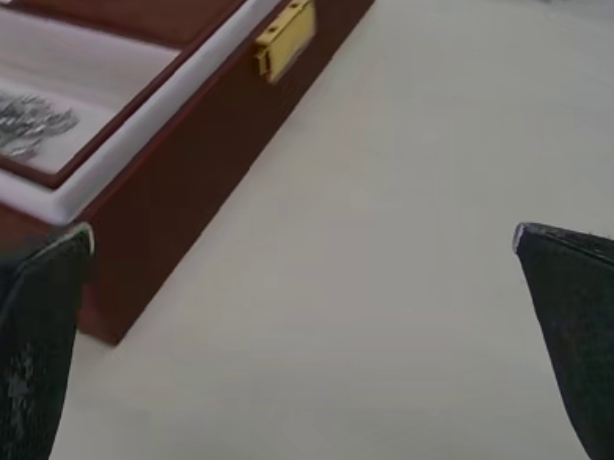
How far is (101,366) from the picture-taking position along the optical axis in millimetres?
179

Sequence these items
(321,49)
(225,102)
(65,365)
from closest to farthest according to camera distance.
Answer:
1. (65,365)
2. (225,102)
3. (321,49)

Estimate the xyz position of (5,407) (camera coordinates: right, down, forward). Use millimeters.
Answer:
(-33, 19, 66)

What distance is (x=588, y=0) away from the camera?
0.991 feet

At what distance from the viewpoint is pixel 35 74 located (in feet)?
0.682

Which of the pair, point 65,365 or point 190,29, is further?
point 190,29

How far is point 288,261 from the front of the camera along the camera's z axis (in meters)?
0.204

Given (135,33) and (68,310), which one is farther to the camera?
(135,33)

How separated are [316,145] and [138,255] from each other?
91 mm

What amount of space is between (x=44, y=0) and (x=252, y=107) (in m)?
0.082

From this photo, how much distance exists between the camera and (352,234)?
8.27 inches

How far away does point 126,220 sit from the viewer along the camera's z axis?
0.166 m

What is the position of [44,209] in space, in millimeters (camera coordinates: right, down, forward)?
(-63, -5, 143)

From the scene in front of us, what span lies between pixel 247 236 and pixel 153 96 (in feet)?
0.202

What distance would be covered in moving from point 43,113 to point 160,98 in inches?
1.91

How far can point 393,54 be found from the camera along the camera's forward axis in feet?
0.917

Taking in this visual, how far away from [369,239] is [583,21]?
0.551 feet

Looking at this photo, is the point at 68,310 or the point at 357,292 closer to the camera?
the point at 68,310

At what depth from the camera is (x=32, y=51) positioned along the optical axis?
0.204 metres

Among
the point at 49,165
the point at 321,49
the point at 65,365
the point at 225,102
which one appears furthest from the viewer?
the point at 321,49

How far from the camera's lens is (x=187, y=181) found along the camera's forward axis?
19.0 centimetres

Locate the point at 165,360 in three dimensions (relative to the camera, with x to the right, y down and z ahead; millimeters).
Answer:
(-41, 38, 180)
